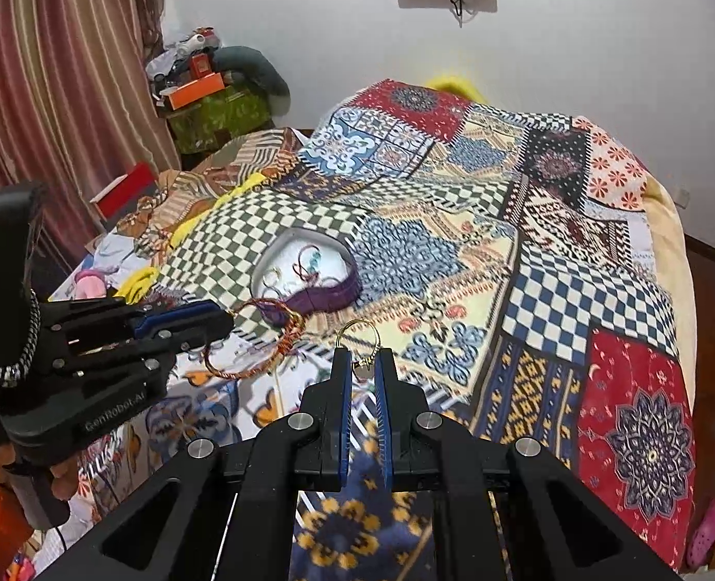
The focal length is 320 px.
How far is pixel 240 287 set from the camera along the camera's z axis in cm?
32.9

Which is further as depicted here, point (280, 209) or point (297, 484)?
point (280, 209)

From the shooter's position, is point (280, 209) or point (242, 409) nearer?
point (242, 409)

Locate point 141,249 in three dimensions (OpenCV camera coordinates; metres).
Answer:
(-0.570, -0.104, 0.700)

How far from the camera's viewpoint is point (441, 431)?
0.073 m

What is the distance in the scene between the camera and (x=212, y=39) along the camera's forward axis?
1171 millimetres

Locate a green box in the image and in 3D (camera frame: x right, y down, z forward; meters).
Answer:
[217, 113], at (-0.697, -0.871, 1.303)

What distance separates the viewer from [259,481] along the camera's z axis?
0.184 feet

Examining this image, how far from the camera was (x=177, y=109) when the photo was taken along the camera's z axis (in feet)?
4.056

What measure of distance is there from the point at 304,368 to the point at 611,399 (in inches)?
9.79

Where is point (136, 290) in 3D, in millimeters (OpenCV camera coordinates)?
(-486, 3, 584)

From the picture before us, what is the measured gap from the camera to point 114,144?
1263mm

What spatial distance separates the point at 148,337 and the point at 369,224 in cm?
25.5

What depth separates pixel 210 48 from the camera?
44.17 inches

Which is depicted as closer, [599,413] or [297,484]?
[297,484]

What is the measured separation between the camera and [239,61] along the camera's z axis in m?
1.199

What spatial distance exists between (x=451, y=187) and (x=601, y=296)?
0.234m

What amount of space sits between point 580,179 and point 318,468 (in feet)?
2.041

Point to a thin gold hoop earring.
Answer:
(358, 334)
